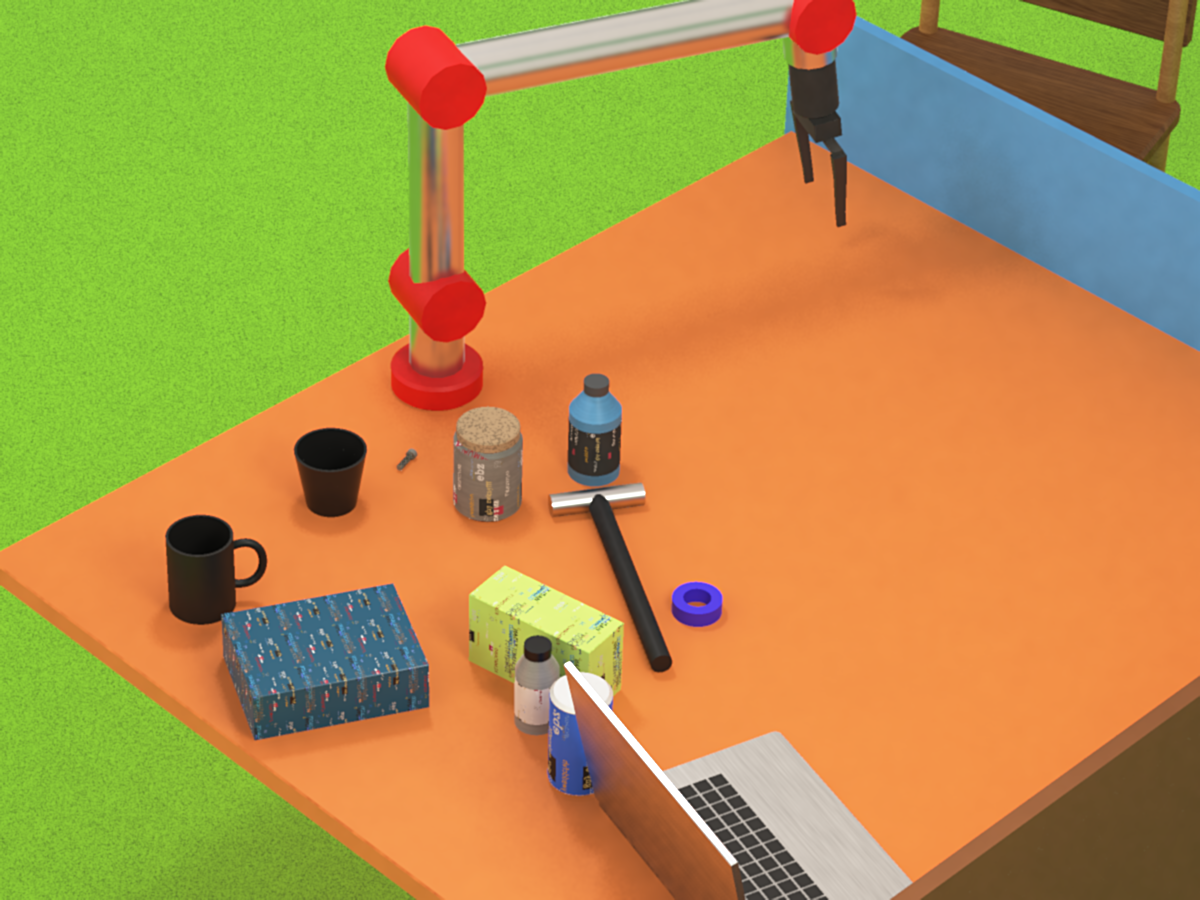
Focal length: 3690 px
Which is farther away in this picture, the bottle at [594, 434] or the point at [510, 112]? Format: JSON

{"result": "point at [510, 112]"}

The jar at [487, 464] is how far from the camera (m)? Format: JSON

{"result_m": 4.20}

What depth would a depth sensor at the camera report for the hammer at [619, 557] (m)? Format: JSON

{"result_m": 4.18}

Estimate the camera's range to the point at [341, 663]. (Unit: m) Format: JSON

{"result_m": 3.96}

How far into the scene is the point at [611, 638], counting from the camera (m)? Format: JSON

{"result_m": 3.96}

